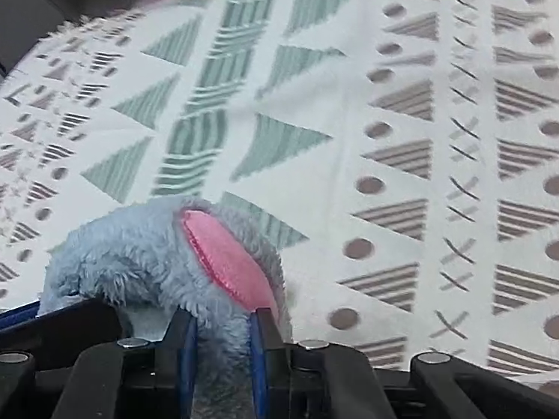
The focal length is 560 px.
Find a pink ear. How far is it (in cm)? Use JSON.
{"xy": [232, 269], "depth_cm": 14.2}
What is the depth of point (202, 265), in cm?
14.1
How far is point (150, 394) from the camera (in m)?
0.092
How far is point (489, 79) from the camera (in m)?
0.348
